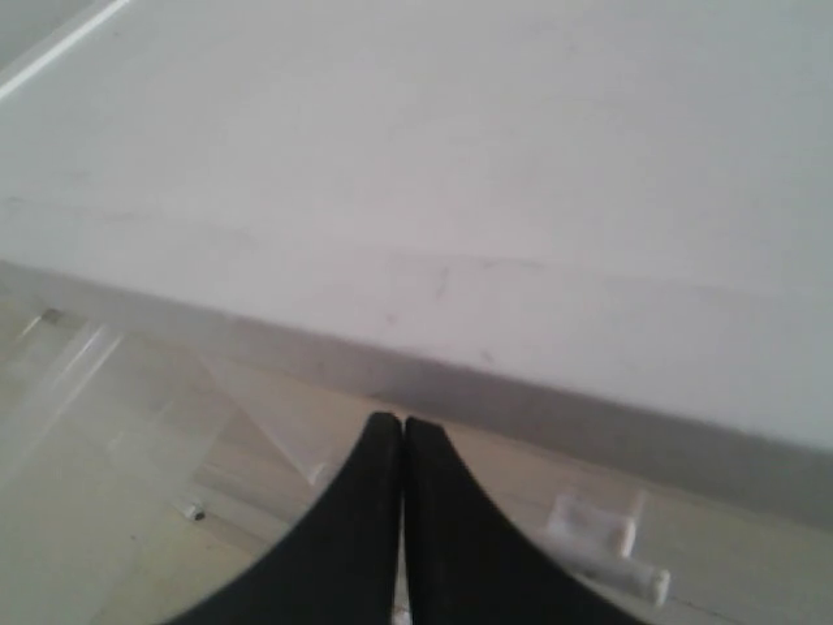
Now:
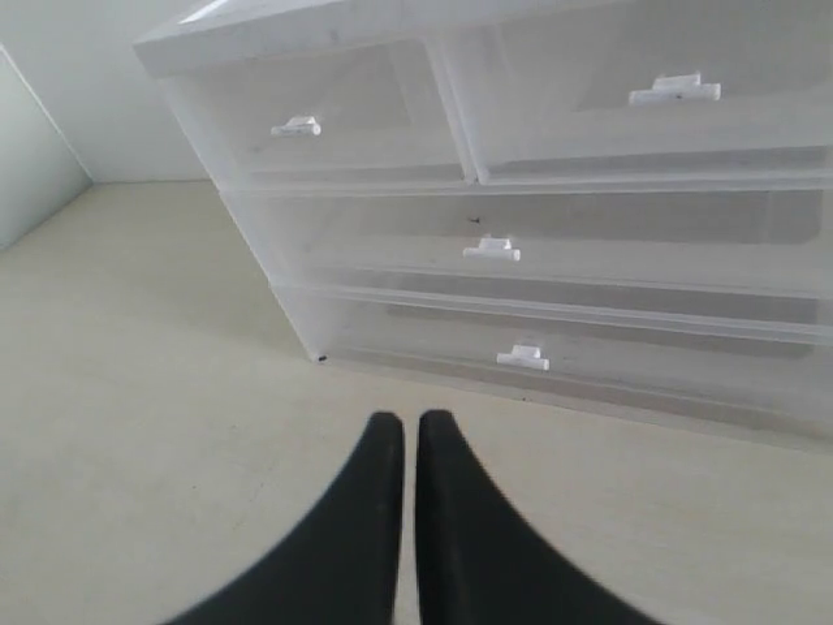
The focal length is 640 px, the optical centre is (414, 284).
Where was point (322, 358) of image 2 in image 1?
[199, 516]
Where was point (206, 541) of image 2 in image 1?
out of view
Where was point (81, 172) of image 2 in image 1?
out of view
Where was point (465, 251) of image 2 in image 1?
hidden
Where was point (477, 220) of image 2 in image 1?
hidden
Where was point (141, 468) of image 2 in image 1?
out of view
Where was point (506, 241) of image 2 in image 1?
hidden
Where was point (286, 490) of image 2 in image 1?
out of view
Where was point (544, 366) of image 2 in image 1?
out of view
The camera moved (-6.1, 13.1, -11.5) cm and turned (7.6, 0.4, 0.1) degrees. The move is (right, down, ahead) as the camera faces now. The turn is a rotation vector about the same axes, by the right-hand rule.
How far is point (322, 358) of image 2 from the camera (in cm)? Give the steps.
Same point in image 1: (199, 516)
Lens distortion: small
With the camera's turn undone = (199, 516) rotated by (-7.6, -0.4, -0.1) degrees = (181, 619)
Disparity in y = 619 - 358 = 261 px
Pixels from centre = 619 - 284 = 335 px
Depth = (focal length * move down - pixels from centre * move ahead) / disparity = (640 * 13.1 - 335 * (-11.5)) / 261 = (8384 - (-3852.5)) / 261 = 12236.5 / 261 = 46.9 cm
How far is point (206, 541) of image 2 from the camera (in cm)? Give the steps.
Same point in image 1: out of view, so can't triangulate
Estimated depth: about 36.7 cm
